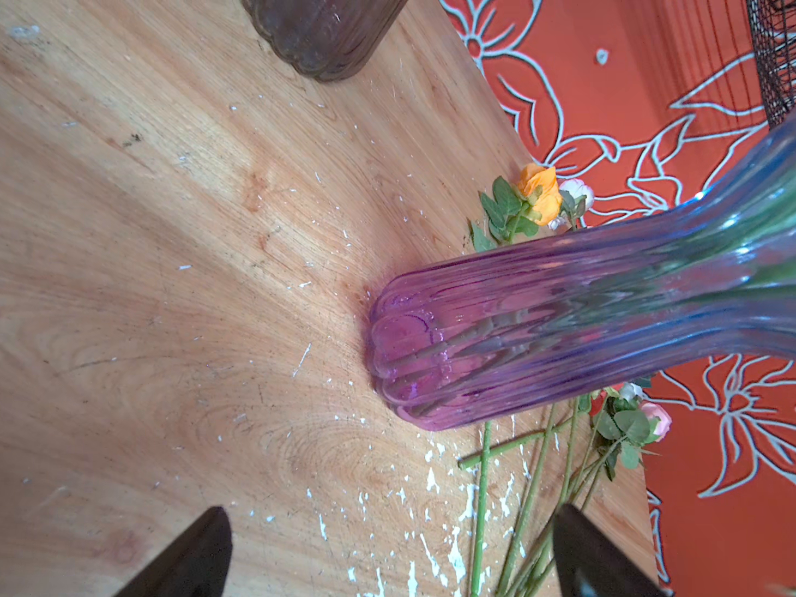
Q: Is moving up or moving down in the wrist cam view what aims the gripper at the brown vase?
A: Up
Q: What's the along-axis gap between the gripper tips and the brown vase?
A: 22.6 cm
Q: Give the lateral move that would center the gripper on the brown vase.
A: Left: 3.9 cm
